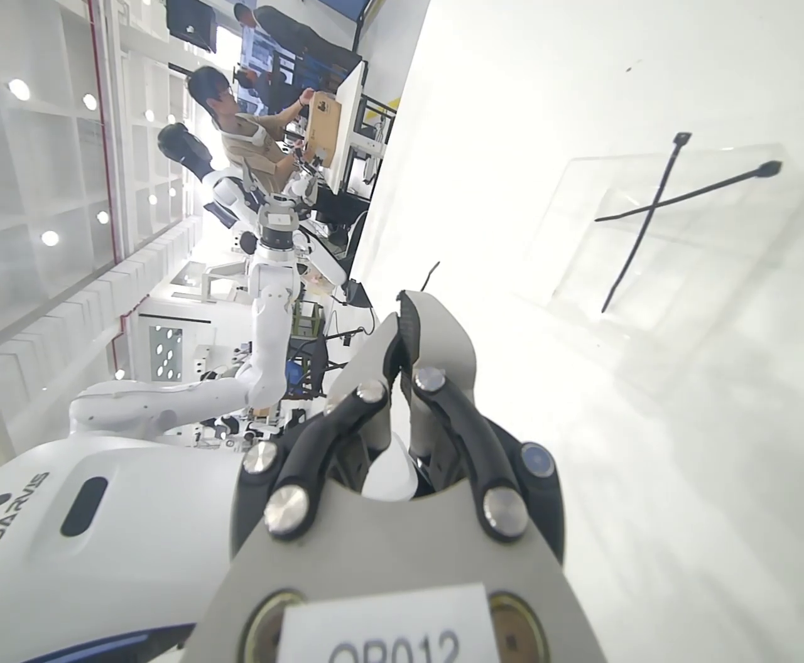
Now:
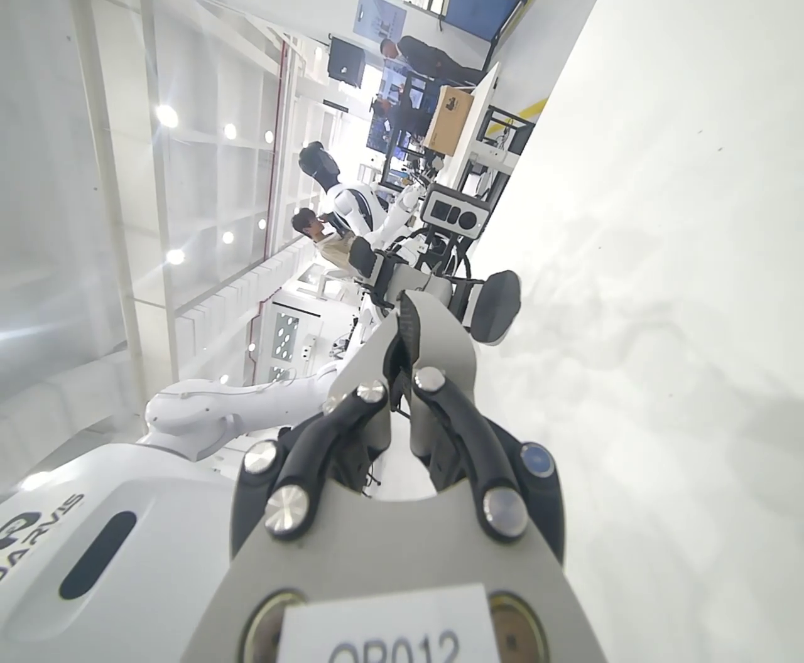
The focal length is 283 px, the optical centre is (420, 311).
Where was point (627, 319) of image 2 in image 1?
[439, 266]
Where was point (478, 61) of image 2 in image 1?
[347, 40]
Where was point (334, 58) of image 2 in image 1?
[174, 12]
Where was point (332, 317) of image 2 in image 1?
[226, 321]
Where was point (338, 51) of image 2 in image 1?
[178, 4]
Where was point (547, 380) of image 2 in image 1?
hidden
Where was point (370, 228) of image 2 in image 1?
[261, 219]
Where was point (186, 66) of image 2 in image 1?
out of view
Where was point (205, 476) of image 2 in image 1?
[157, 446]
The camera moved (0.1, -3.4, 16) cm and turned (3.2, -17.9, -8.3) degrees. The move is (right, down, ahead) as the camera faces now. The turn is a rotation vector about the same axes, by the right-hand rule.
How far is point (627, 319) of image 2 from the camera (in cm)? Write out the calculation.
Same point in image 1: (439, 266)
Lens distortion: small
With the camera's turn undone = (439, 266) rotated by (-3.2, 17.9, 8.3) degrees = (538, 289)
Shift in x = 538 − 627 = -89 px
Pixels from centre = 538 − 420 = 118 px
Depth = (focal length × move right − pixels from centre × move ahead) / shift = (283 × 0.1 − 118 × 16) / (-89) = (28.3 − 1888) / (-89) = -1859.7 / (-89) = 20.9 cm
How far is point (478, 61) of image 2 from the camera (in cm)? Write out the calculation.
Same point in image 1: (347, 40)
Lens distortion: small
With the camera's turn undone = (347, 40) rotated by (-3.2, 17.9, 8.3) degrees = (474, 70)
Shift in y = 70 − 61 = 9 px, too small to triangulate
Depth ≈ 377.5 cm
